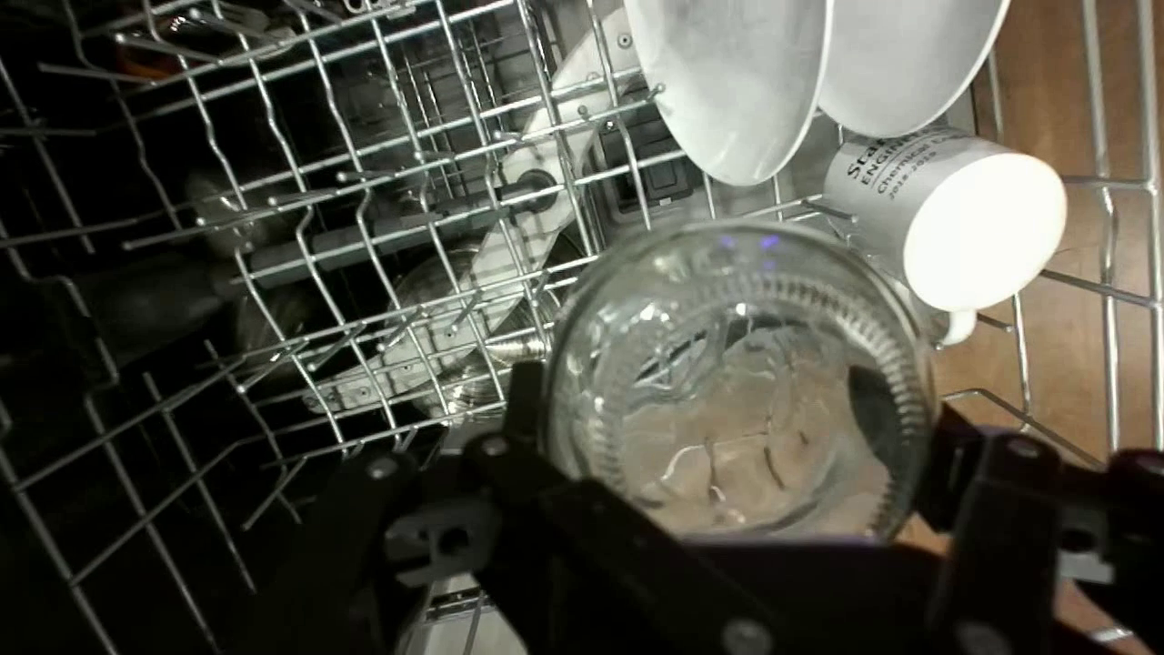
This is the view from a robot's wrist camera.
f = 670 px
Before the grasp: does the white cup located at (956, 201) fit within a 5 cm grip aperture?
no
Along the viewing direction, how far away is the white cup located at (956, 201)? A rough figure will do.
Roughly 0.31 m from the viewpoint.
